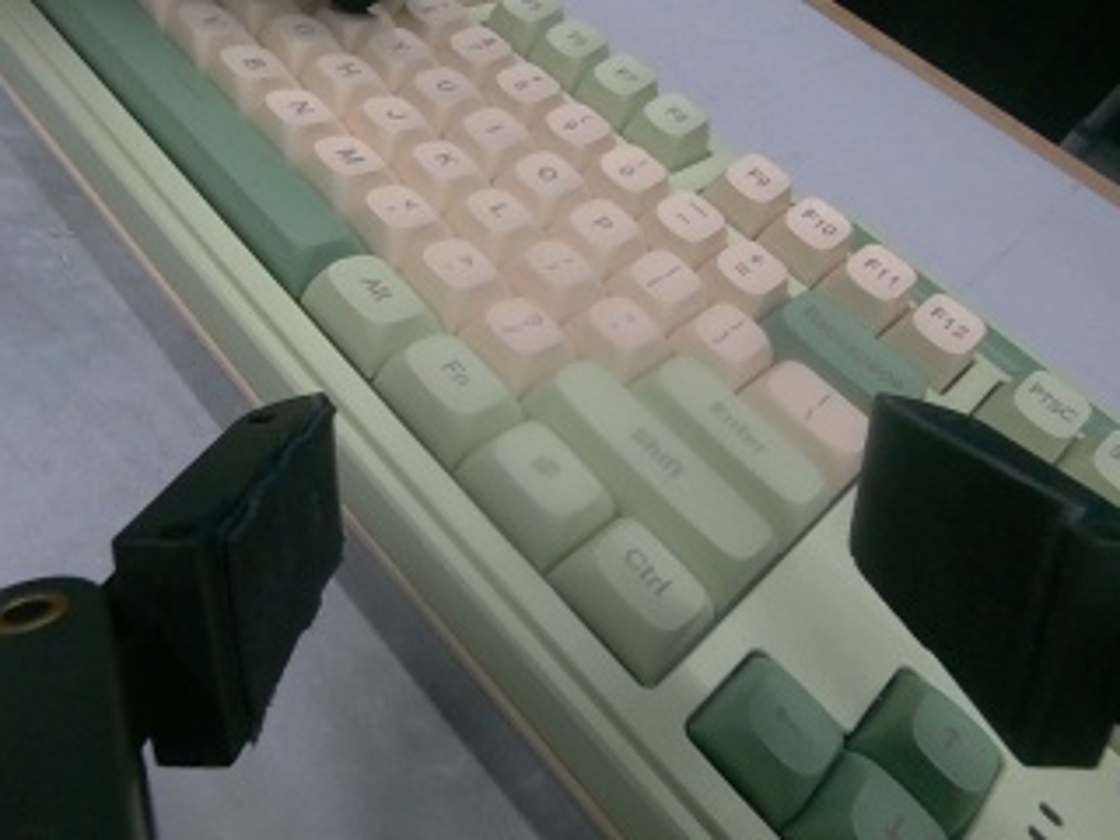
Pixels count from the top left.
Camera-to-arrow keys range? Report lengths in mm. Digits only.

112

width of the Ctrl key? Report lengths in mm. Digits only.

22

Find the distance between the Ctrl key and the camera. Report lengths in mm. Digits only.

116

